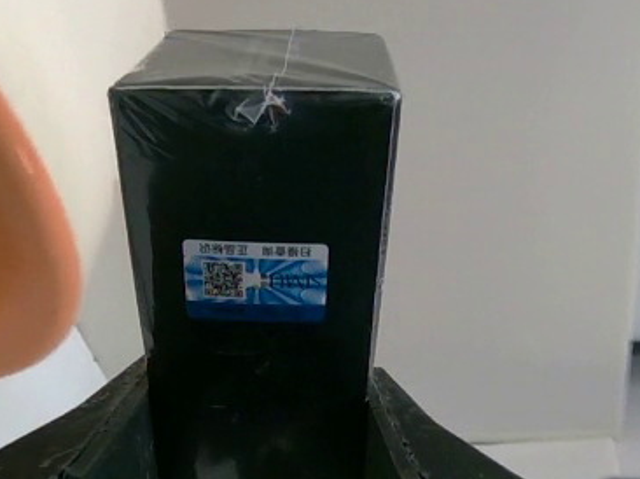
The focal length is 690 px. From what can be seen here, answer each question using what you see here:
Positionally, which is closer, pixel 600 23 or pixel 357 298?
pixel 357 298

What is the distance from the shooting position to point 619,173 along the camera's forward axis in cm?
51.7

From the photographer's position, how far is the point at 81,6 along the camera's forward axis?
0.26 m

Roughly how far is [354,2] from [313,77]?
38.6 centimetres

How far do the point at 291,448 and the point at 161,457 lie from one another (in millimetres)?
25

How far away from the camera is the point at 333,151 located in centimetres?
9.8

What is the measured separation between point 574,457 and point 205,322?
68.5cm

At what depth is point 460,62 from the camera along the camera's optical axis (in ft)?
1.57

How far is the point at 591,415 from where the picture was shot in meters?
0.69

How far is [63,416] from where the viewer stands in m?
0.10

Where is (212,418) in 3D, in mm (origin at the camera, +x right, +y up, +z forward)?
(-19, -32, 121)

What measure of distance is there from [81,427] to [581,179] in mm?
487

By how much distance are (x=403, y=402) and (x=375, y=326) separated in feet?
0.05

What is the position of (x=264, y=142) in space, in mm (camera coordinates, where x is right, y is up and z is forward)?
(-8, 13, 98)

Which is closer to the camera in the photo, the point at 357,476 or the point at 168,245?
the point at 168,245

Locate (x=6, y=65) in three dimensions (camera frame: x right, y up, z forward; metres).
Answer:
(-0.095, 0.052, 0.208)

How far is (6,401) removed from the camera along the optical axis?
23.01 inches

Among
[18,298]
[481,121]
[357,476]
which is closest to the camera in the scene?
[357,476]

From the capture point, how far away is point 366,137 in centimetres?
9.7

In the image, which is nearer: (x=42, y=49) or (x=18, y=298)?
(x=42, y=49)

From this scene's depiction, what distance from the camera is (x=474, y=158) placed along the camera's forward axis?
524 mm

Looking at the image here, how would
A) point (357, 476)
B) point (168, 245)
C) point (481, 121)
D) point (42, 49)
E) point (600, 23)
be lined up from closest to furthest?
1. point (168, 245)
2. point (357, 476)
3. point (42, 49)
4. point (600, 23)
5. point (481, 121)

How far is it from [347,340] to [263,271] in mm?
18
